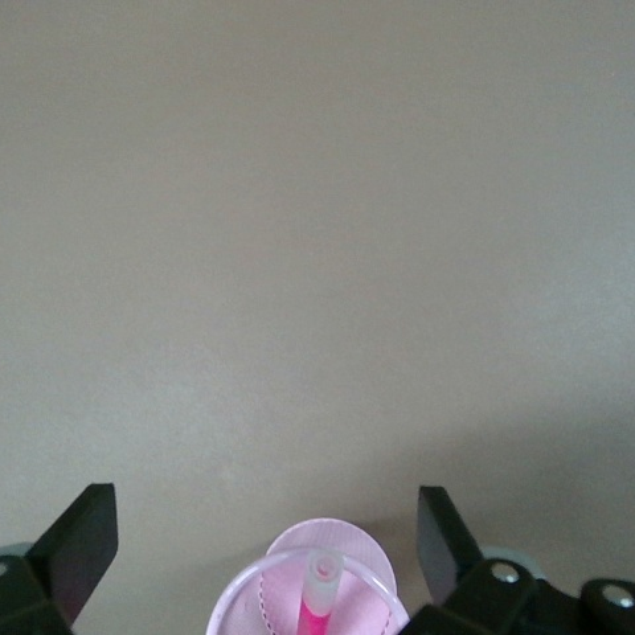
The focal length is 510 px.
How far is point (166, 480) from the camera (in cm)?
32.9
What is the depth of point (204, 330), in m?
0.345
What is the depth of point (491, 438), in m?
0.310
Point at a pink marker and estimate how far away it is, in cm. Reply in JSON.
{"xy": [318, 611], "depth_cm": 22.6}
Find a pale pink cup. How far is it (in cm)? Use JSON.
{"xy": [233, 603], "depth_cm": 23.1}
